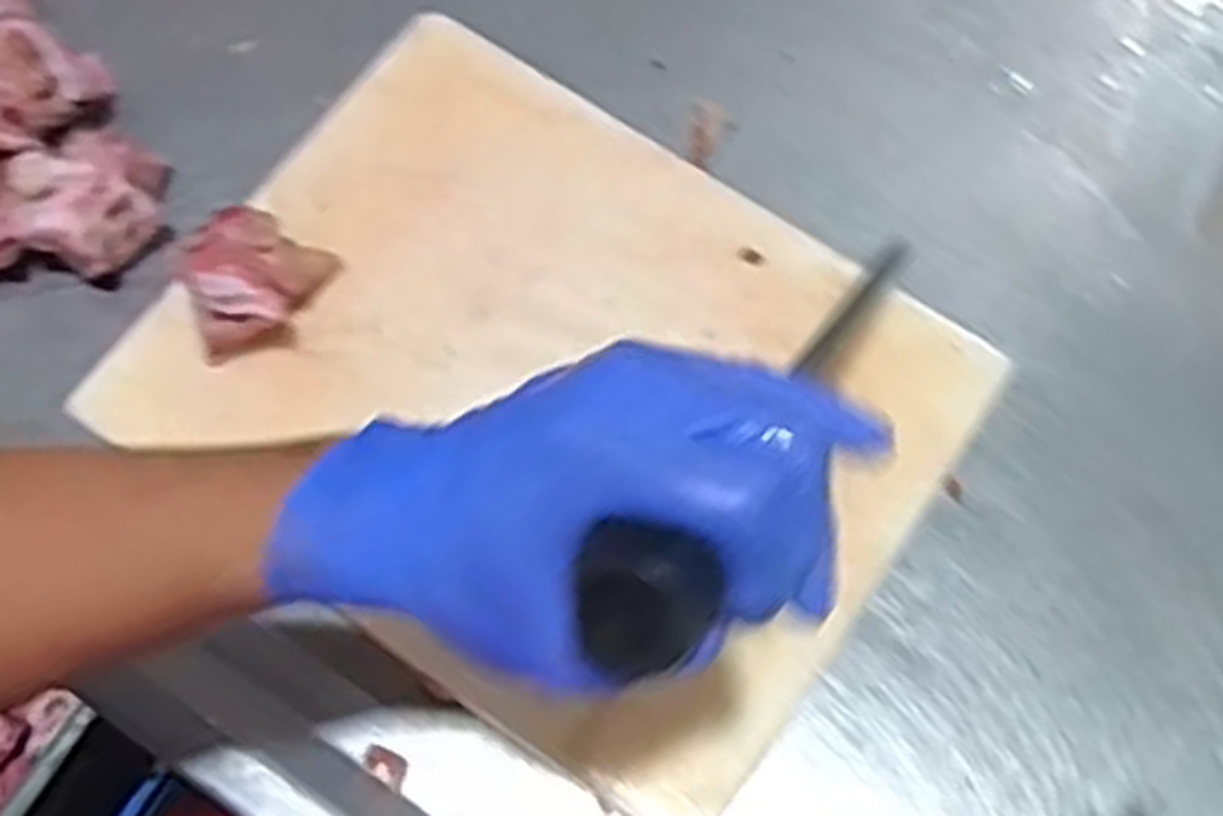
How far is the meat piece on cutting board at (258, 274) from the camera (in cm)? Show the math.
Endpoints: (308, 245), (210, 360)
Actual span ≈ 7.5 cm
Span in pixels = sqrt((308 - 210)^2 + (360 - 245)^2) = 151 px
Focal length ≈ 1350 px
Depth = focal length * actual span / span in pixels = 1350 * 7.5 / 151 = 67.1 cm
